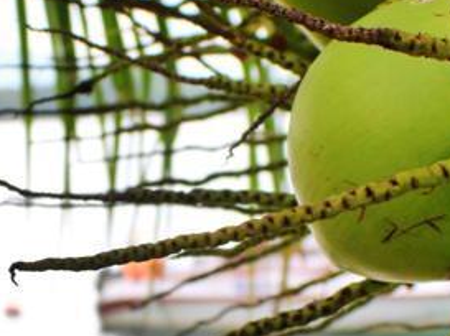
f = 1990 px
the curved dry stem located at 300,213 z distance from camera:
1.2 m.
